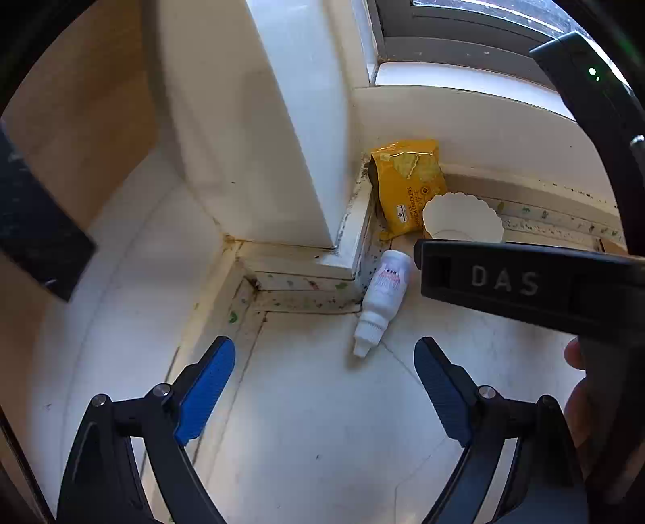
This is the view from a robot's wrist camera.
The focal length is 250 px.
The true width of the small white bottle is 0.020 m.
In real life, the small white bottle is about 0.061 m long.
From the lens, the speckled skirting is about 0.141 m away.
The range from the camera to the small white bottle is 0.125 m.
